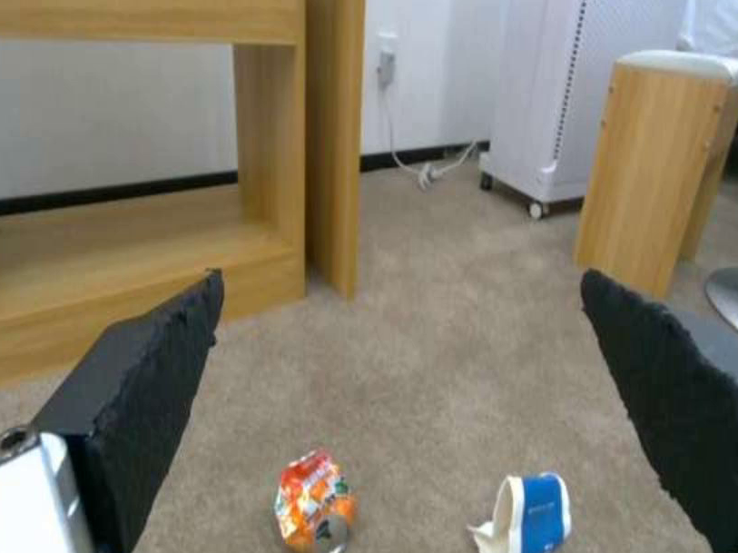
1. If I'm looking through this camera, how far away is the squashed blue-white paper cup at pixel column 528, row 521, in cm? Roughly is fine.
It's roughly 51 cm from the lens.
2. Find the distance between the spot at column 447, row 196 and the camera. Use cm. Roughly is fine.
It's 157 cm away.
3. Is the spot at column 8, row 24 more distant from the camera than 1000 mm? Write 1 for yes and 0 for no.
0
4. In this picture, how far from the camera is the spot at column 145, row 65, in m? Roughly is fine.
Its depth is about 1.25 m.
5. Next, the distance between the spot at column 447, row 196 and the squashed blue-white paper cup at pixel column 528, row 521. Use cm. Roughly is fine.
roughly 115 cm
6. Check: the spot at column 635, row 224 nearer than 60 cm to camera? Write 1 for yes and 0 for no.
0
